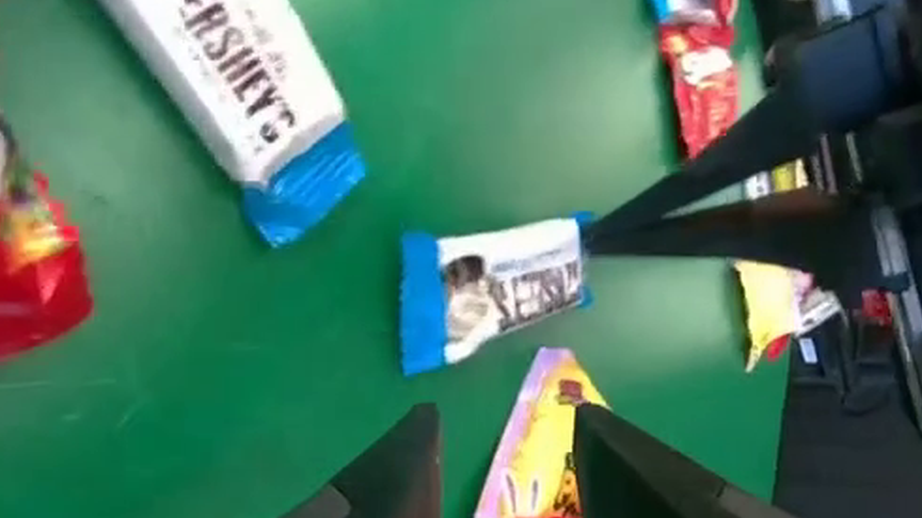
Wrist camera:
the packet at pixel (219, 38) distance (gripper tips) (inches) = 3.4
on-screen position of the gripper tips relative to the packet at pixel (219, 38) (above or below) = below
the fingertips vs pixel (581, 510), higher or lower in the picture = higher
